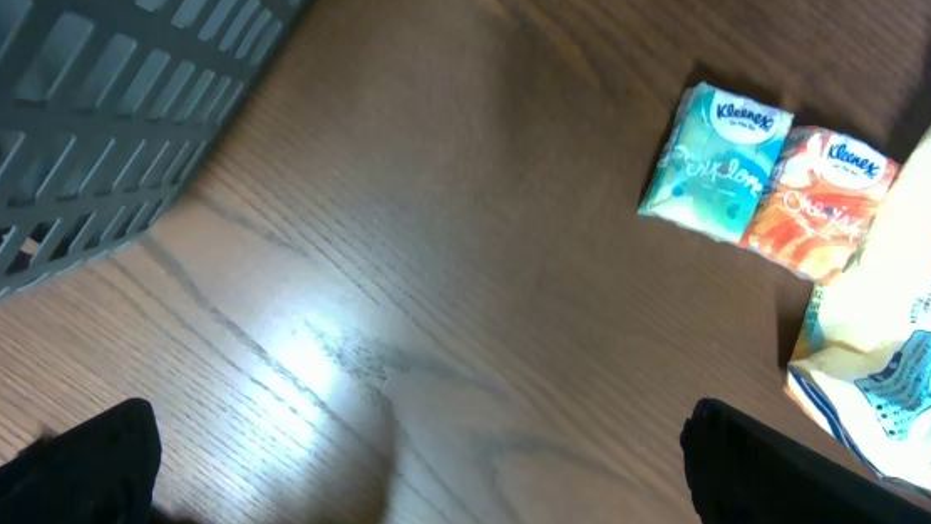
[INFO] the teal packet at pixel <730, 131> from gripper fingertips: 26.5cm.
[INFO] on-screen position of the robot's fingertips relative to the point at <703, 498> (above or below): Above.
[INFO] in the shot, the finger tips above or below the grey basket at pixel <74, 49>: Below.
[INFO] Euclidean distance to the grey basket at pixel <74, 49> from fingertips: 14.1cm.
